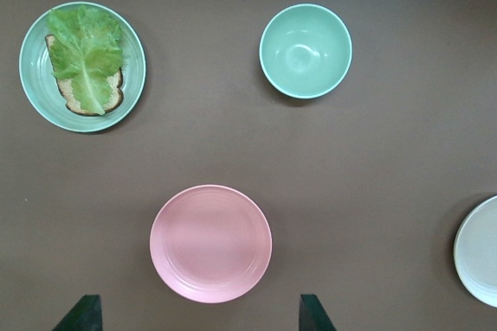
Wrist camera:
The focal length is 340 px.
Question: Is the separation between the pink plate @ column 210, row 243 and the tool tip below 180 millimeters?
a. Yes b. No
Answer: b. No

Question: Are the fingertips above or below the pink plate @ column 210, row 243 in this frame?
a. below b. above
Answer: a. below

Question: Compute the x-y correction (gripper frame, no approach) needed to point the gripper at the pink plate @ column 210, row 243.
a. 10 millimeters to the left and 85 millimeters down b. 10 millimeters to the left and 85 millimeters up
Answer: a. 10 millimeters to the left and 85 millimeters down

